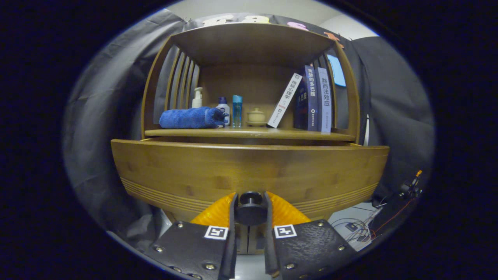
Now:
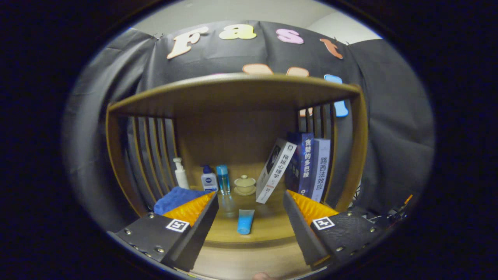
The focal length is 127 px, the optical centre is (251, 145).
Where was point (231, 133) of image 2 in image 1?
[248, 79]
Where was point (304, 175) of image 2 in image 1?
[311, 94]
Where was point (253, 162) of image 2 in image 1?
[265, 103]
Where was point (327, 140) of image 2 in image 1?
[324, 68]
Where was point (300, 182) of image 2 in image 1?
[309, 101]
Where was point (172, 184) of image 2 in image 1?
hidden
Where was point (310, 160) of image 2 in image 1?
[314, 82]
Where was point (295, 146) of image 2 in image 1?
[301, 76]
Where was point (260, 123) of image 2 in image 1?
[272, 74]
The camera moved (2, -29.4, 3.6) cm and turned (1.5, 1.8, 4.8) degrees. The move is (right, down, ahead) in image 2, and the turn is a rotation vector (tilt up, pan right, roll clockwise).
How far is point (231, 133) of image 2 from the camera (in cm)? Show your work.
In image 1: (248, 79)
Lens distortion: too large to triangulate
Estimated depth: about 51.4 cm
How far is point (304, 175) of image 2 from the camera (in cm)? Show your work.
In image 1: (311, 94)
Lens distortion: too large to triangulate
Estimated depth: about 33.0 cm
